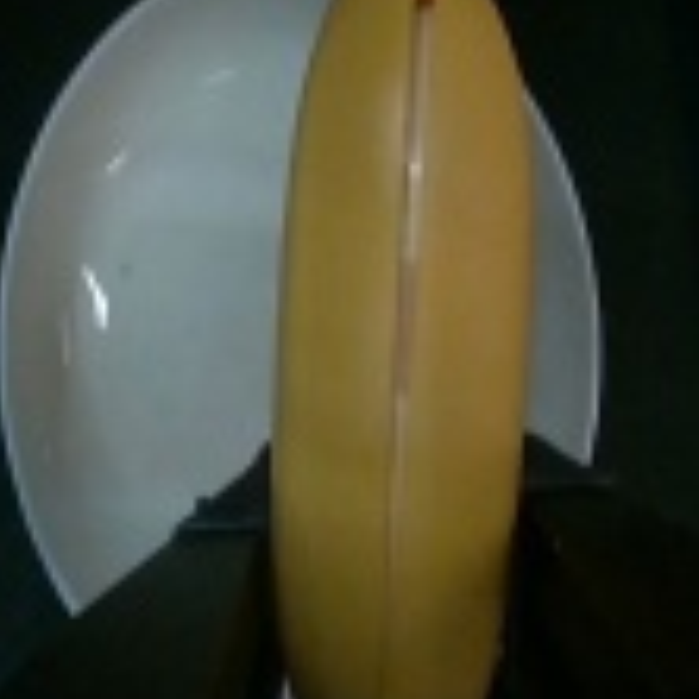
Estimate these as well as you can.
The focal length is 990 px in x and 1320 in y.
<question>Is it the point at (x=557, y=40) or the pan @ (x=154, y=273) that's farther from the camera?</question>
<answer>Probably the point at (x=557, y=40).</answer>
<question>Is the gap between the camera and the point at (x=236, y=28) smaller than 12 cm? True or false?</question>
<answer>false</answer>
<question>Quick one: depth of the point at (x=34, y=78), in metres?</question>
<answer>0.223 m, roughly.</answer>
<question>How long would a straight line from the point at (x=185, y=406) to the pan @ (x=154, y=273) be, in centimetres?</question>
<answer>~2.2 cm</answer>
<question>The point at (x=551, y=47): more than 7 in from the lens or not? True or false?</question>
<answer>true</answer>
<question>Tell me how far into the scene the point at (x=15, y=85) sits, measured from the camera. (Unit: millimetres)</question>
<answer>222 mm or so.</answer>
